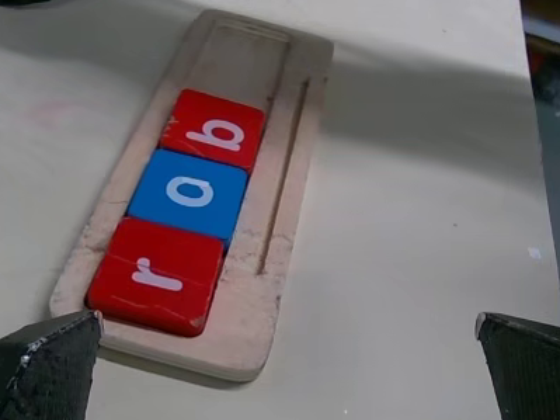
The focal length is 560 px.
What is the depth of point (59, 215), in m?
0.174
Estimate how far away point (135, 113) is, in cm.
20.9
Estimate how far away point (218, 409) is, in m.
0.146
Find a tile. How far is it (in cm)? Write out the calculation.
Location: (157, 274)
Edge pixels: (102, 263), (214, 290)
Size in the image = sqrt((214 - 102)^2 + (290 - 263)^2) = 115 px
Physical size ≈ 3.2 cm
Depth = focal length * physical size / size in the image = 560 * 3.2 / 115 = 15.6 cm
